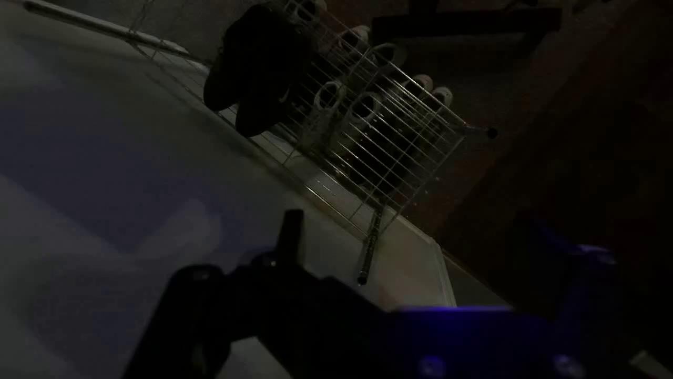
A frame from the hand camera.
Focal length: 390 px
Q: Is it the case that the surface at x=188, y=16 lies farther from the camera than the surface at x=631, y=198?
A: yes
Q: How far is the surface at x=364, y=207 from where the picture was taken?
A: 1.44 m
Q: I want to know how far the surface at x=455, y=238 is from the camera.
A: 1.69 m
